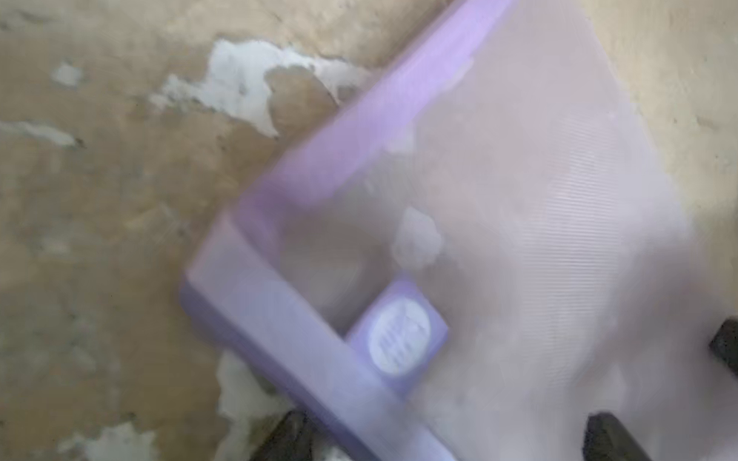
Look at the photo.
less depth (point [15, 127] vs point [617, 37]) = point [15, 127]
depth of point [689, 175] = 6.3 inches
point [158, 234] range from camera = 3.7 inches
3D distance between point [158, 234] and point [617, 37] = 5.3 inches
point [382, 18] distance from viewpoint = 4.2 inches
